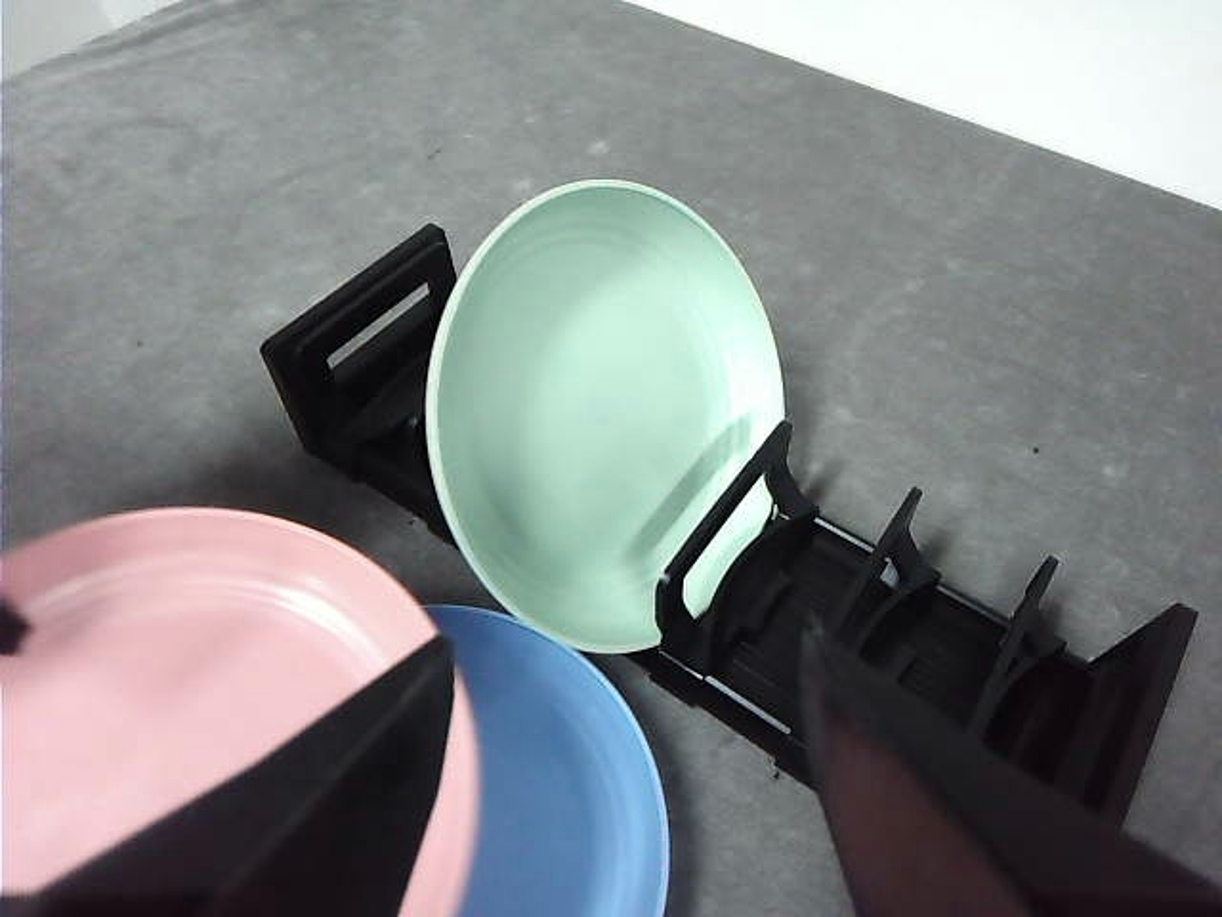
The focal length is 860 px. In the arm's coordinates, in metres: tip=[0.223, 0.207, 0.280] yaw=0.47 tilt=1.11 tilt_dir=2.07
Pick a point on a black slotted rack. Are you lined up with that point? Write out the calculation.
Black slotted rack: at (841, 610)
Spot straight below the gripper: below the image
Error right in the image ≈ 0.075 m
Error up in the image ≈ 0.118 m
Image right, in the arm's axes = (cos(yaw), sin(yaw)) = (cos(0.47), sin(0.47)) = (0.892, 0.453)
Image up, in the arm's axes = (-sin(yaw), cos(yaw)) = (-0.453, 0.892)
Move = error right × image right + error up × image up = 0.075 × (0.892, 0.453) + 0.118 × (-0.453, 0.892) = (0.013, 0.139) m
Target = tip + move = (0.223, 0.207) + (0.013, 0.139) = (0.236, 0.346) m
Distance to move = √(0.013² + 0.139²) = 0.140 m
Lined up (within 0.02 m)? 0.140 ≥ 0.02, so no
